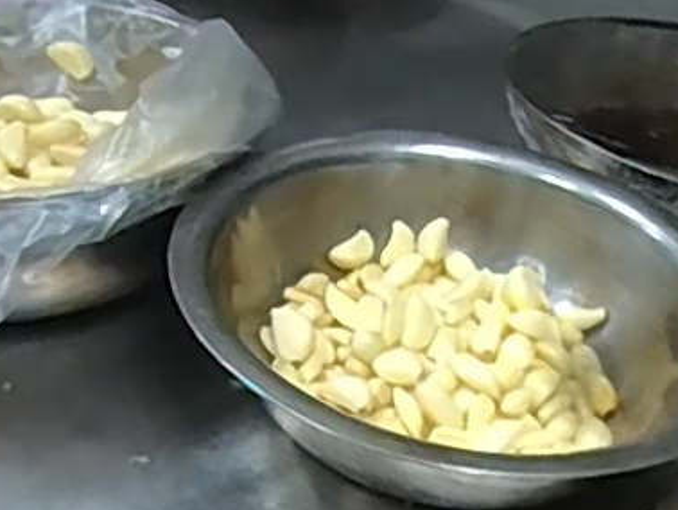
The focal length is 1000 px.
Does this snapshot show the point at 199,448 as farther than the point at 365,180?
No

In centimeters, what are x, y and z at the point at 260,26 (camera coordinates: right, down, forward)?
(-9.1, -26.6, 114.9)

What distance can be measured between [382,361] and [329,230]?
108 mm

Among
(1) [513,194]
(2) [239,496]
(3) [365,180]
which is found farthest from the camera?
(3) [365,180]

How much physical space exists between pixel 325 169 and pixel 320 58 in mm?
618

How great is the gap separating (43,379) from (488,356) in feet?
0.76

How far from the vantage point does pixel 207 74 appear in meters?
0.57

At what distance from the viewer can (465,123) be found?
1.23 m

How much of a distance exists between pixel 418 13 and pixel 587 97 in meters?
0.43

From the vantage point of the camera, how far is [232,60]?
60.1cm

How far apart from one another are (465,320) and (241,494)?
0.510 ft

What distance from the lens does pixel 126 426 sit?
0.50 meters

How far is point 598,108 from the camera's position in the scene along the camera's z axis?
800 mm

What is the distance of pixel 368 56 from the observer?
1.20 metres

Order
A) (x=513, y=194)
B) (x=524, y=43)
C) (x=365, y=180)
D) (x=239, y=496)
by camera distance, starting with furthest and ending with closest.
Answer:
(x=524, y=43) → (x=365, y=180) → (x=513, y=194) → (x=239, y=496)

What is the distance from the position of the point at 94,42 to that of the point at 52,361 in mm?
236

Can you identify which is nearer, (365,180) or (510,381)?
(510,381)

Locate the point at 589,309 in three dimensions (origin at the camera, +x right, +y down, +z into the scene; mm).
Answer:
(143, 31, 571)

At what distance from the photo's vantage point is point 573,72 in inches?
31.01

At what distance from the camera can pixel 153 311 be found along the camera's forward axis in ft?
1.93

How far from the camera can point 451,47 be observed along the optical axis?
1.20 m

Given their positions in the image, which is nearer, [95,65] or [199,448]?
[199,448]

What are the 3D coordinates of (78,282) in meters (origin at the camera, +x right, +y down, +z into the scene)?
(-0.136, 0.014, 0.530)
